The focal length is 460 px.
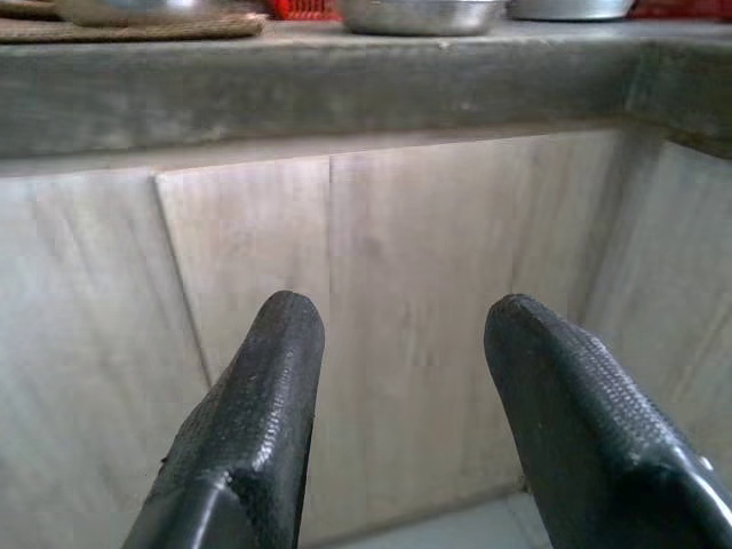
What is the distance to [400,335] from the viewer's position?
1.936ft

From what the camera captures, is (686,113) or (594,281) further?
(594,281)

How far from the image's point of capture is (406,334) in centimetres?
59.3

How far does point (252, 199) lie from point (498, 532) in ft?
2.42

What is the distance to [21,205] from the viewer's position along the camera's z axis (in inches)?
14.82

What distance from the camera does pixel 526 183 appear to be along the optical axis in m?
0.53

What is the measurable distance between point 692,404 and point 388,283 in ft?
1.15

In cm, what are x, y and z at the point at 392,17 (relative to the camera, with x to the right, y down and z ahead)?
(2.6, -23.7, 44.0)

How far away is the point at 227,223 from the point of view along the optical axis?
0.44m

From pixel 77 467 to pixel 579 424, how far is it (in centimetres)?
64.3

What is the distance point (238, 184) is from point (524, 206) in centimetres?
32.4

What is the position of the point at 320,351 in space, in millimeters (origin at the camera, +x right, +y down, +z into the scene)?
(-9, 18, 99)

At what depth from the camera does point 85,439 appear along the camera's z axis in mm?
529

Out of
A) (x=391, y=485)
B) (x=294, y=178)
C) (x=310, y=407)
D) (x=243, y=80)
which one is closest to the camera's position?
(x=310, y=407)

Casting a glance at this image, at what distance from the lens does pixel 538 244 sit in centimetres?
58.5

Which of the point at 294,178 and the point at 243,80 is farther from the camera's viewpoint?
the point at 294,178

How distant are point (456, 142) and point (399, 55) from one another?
0.11m

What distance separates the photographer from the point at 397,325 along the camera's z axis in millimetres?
579

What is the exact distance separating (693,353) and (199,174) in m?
0.52

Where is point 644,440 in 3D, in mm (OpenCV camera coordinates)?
(35, 22, 58)

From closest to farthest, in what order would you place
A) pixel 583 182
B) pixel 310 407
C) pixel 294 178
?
pixel 310 407, pixel 294 178, pixel 583 182

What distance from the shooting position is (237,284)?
18.69 inches

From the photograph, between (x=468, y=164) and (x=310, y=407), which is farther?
(x=468, y=164)
